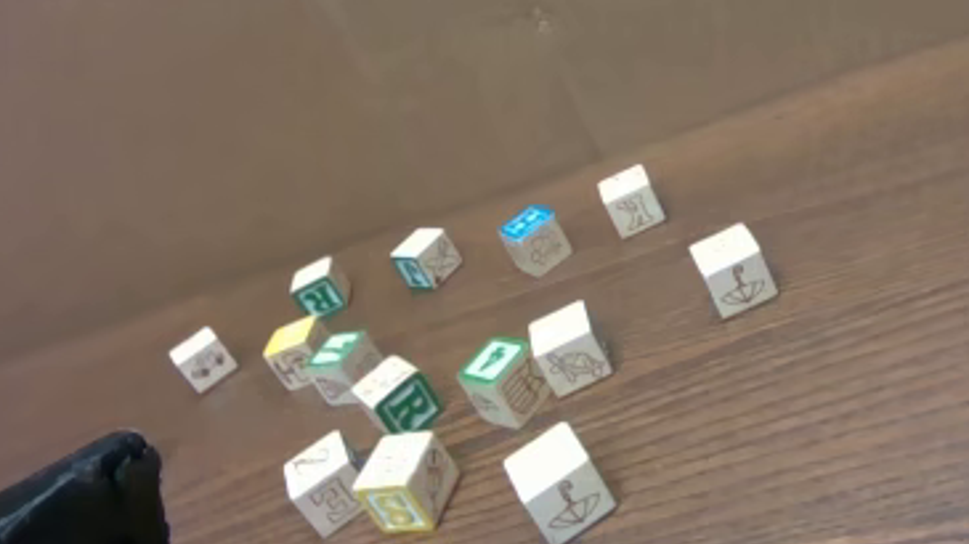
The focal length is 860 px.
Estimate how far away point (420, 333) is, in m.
0.537
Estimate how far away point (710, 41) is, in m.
0.602
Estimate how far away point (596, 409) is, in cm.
40.2
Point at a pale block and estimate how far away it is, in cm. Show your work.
Pixel: (566, 500)
Opposite edges: (531, 441), (585, 526)
Span in the image = √((585 - 531)² + (526 - 441)²) = 101 px
True span ≈ 3.9 cm
Distance from the camera = focal length × true span / span in the image = 860 × 3.9 / 101 = 33.2 cm
